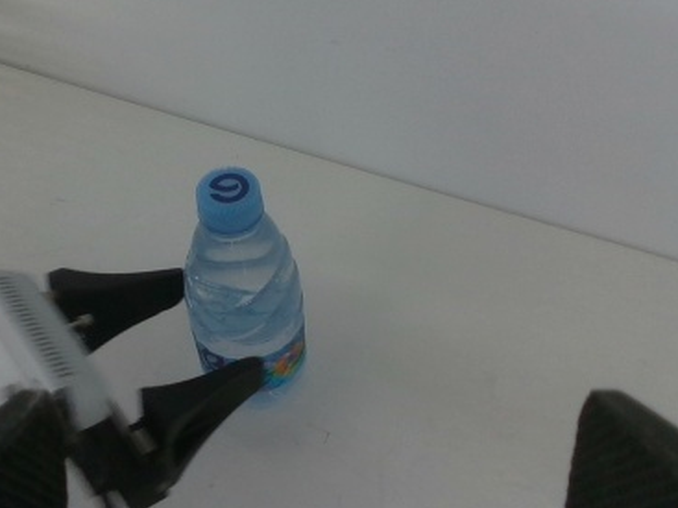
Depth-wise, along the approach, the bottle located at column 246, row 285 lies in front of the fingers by 27.9 cm.
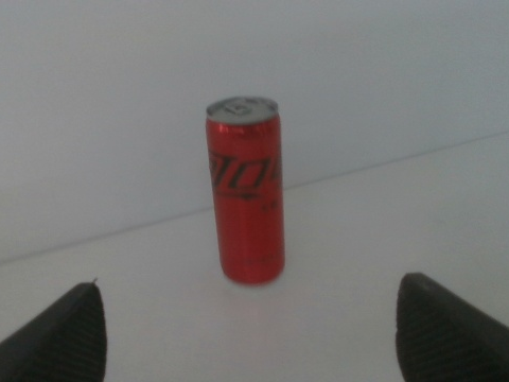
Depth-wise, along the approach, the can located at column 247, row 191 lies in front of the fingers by 21.1 cm.
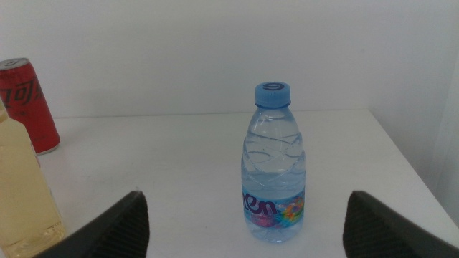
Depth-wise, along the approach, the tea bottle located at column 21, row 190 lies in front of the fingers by 17.3 cm.
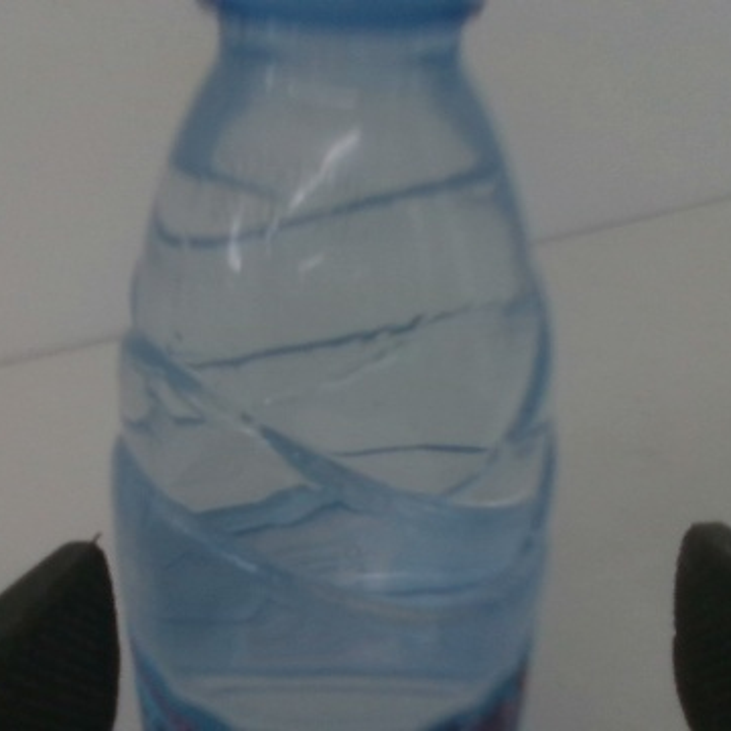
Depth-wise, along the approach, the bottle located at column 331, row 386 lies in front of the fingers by 17.6 cm.
